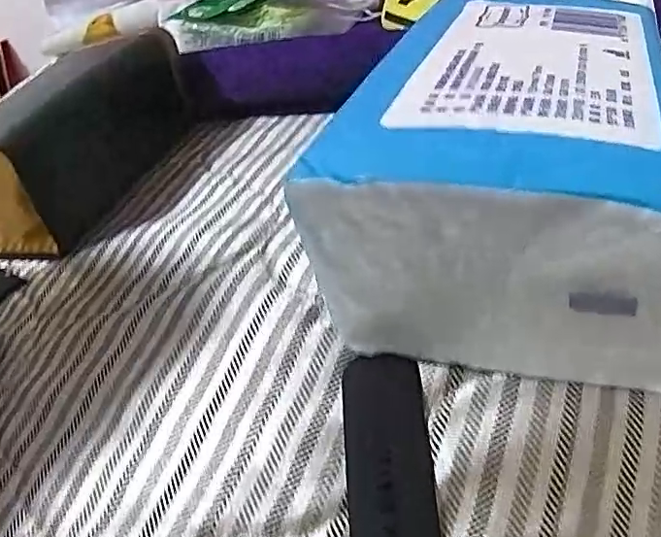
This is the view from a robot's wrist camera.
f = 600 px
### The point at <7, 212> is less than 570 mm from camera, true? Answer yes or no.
Yes.

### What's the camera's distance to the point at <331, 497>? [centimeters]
~13.4 cm.

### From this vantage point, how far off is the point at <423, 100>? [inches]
~5.6 in.

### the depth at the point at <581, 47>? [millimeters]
~159 mm.

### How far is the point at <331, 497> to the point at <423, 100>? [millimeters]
~99 mm.

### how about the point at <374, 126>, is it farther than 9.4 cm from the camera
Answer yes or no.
Yes.

